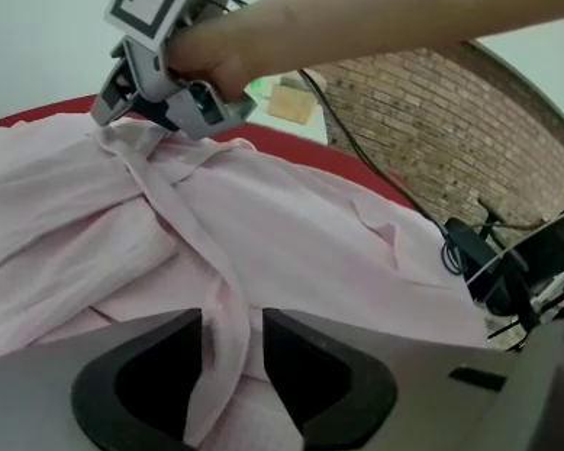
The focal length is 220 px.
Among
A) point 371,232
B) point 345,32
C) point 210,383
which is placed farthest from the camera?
point 371,232

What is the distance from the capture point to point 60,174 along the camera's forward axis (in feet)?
0.425

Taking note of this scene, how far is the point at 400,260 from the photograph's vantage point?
7.73 inches

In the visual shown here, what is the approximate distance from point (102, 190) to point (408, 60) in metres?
1.541

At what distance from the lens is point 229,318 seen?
0.110 metres

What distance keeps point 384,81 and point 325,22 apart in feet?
4.348

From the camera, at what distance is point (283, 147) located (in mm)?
386

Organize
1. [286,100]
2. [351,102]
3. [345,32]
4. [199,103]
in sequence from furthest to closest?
[351,102]
[286,100]
[199,103]
[345,32]

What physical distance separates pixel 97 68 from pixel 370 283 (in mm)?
738

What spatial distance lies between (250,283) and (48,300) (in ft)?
0.374

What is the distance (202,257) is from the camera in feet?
0.433

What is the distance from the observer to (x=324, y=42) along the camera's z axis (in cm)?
14.0

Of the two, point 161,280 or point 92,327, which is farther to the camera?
point 161,280

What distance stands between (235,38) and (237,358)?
21.3cm

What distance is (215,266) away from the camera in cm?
12.7

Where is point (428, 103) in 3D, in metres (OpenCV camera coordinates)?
(0.909, -0.692, 1.133)

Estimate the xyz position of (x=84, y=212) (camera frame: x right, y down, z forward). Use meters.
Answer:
(-0.132, -0.006, 0.111)

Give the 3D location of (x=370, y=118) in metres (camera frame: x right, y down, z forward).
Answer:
(0.559, -0.635, 1.247)

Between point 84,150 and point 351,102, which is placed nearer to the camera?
point 84,150

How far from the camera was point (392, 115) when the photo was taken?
121.3cm

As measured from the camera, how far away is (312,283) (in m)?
0.152

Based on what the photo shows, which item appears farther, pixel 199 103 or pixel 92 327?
pixel 199 103

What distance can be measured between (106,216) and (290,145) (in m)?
0.345
